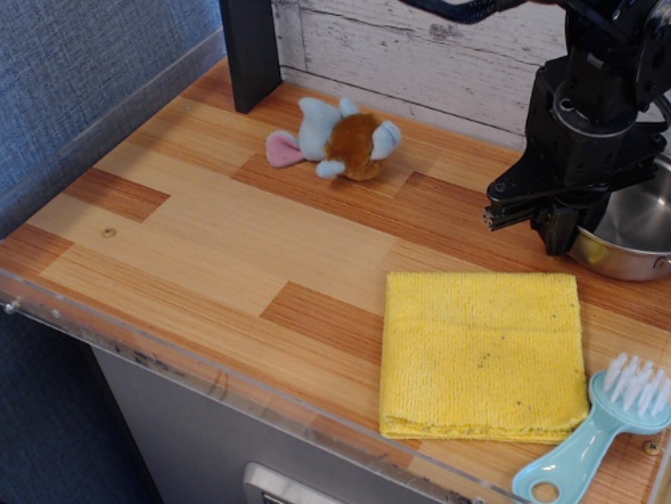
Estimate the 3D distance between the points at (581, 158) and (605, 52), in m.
0.059
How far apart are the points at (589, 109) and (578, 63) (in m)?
0.023
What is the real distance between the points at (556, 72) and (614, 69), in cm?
5.4
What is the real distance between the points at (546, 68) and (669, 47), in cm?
7.4
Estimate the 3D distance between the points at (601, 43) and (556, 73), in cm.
4.3
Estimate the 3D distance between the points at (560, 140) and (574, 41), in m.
0.058
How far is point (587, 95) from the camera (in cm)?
36.6
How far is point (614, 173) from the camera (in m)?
0.416
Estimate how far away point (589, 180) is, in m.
0.411
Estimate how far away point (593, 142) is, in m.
0.386
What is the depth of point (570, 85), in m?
0.372
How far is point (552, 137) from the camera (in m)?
0.406
